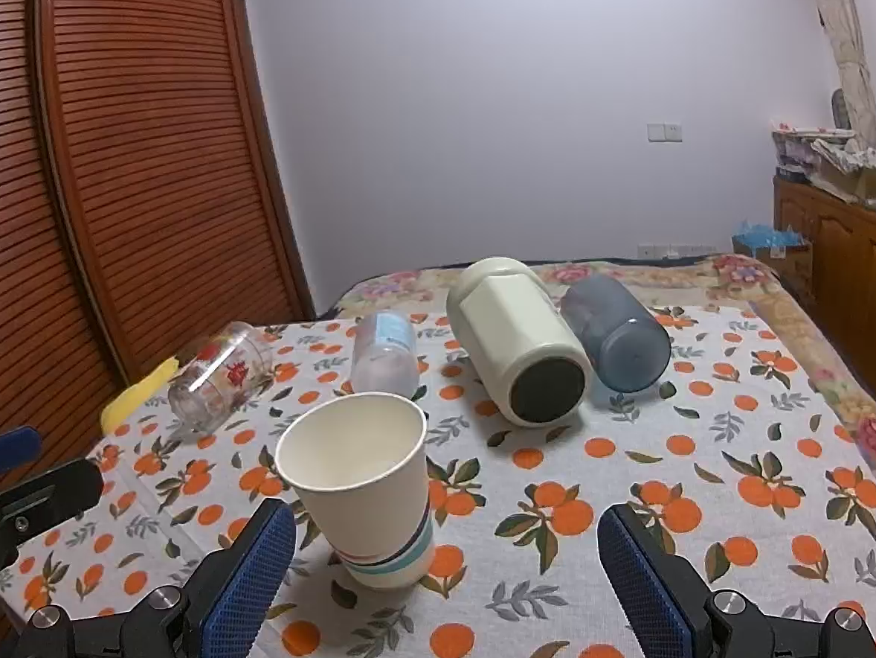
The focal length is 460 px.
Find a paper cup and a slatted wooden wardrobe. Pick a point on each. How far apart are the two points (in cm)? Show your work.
Paper cup: pixel (353, 458), depth: about 22.6 cm
Slatted wooden wardrobe: pixel (72, 206), depth: about 62.2 cm
Difference in the image plane: about 78.7 cm
Depth difference = 62.2 - 22.6 = 39.6 cm
Total distance = sqrt(difference in the image plane^2 + depth difference^2) = sqrt(78.7^2 + 39.6^2) = 88.1 cm
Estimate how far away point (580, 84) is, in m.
1.72
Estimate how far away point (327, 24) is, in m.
1.73
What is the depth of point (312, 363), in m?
0.47
